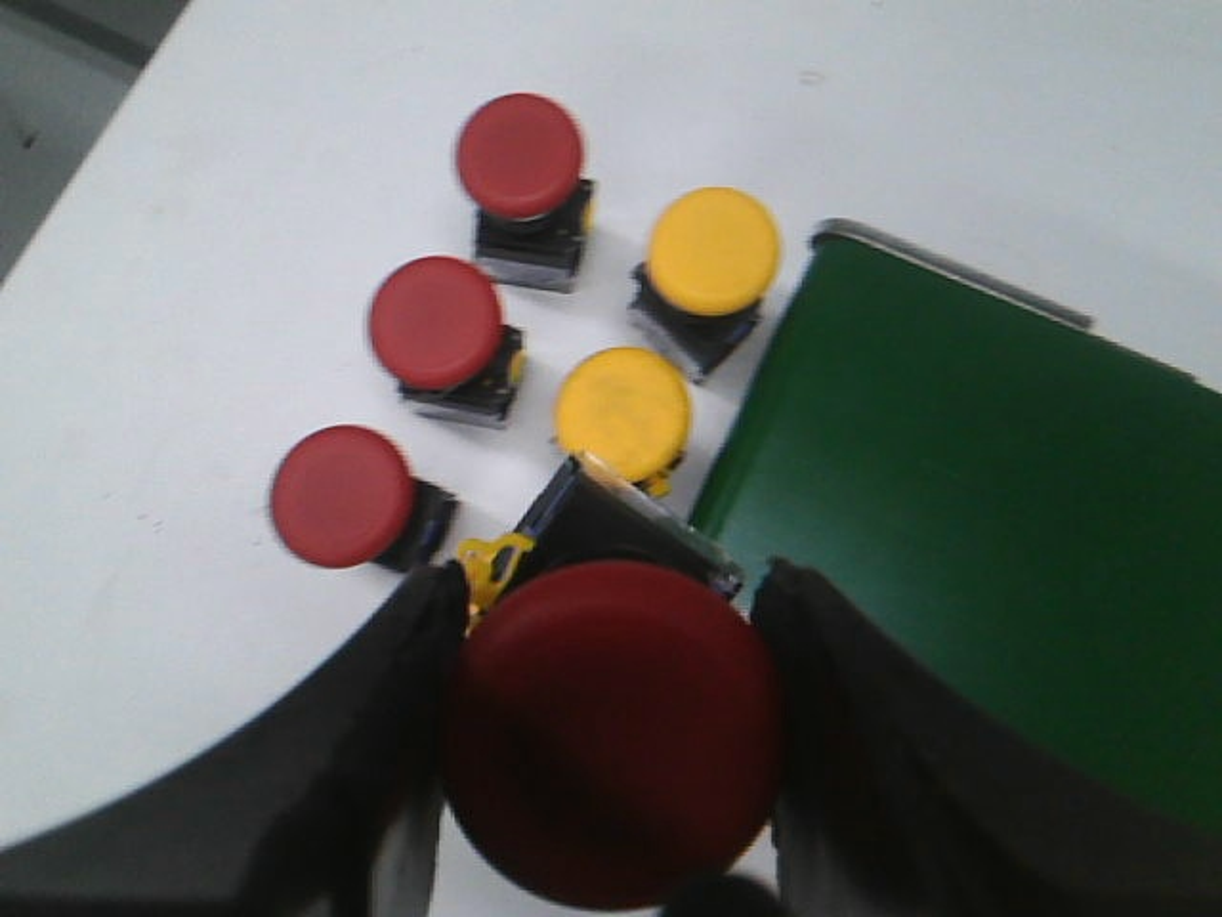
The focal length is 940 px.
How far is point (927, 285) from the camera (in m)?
0.269
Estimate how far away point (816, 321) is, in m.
0.268
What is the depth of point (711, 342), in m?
0.301
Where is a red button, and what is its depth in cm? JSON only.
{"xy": [346, 486], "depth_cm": 25.2}
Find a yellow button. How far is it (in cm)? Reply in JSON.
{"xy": [715, 247], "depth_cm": 26.6}
